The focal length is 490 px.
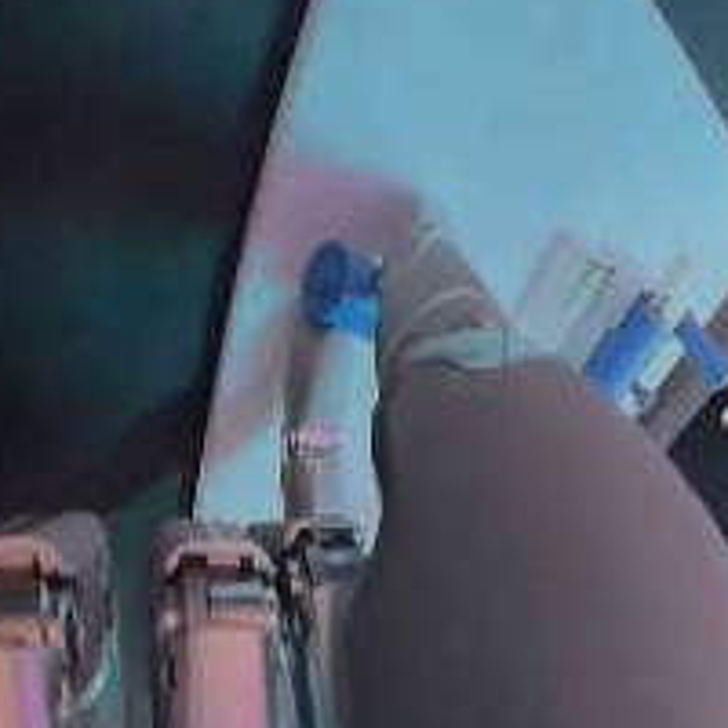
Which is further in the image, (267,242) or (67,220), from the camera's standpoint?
(267,242)

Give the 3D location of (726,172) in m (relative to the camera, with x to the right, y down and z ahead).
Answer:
(0.177, -0.084, 0.201)

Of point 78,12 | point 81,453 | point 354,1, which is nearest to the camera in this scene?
point 78,12

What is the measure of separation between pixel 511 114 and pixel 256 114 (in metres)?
0.064

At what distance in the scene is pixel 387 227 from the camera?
0.396ft

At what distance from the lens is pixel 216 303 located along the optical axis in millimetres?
111

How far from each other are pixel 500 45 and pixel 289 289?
0.219 ft

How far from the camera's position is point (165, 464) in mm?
129

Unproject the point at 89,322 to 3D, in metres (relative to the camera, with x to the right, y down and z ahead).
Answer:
(-0.057, -0.009, 0.094)

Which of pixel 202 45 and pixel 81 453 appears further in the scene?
pixel 81 453

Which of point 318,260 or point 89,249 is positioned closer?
point 89,249

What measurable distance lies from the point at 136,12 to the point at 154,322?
0.173 feet

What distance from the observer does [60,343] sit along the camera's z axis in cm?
9.2

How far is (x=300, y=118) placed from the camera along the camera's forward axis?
93 millimetres

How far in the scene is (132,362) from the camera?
10.6 cm

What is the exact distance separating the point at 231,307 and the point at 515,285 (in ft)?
0.324

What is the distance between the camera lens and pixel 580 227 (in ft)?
0.538

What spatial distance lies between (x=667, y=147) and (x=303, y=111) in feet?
0.476

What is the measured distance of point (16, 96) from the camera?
0.063 metres

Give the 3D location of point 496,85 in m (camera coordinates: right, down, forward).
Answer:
(0.030, -0.054, 0.110)

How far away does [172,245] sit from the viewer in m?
0.096

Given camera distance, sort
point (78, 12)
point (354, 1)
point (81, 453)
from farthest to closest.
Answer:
point (81, 453), point (354, 1), point (78, 12)
